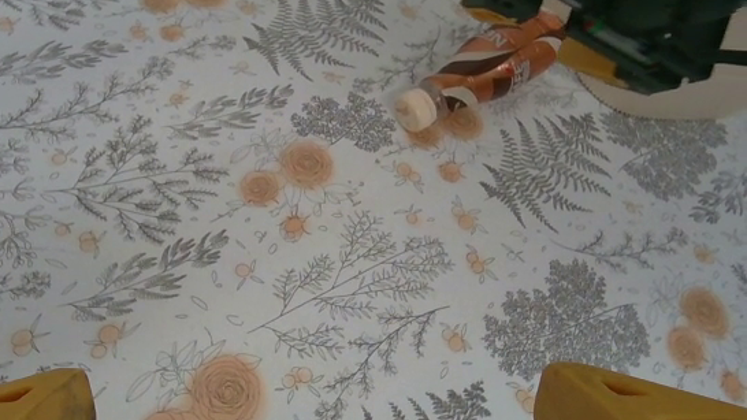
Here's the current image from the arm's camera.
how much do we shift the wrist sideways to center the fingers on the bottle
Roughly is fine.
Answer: right 16 centimeters
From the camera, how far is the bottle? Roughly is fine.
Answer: 43 centimeters
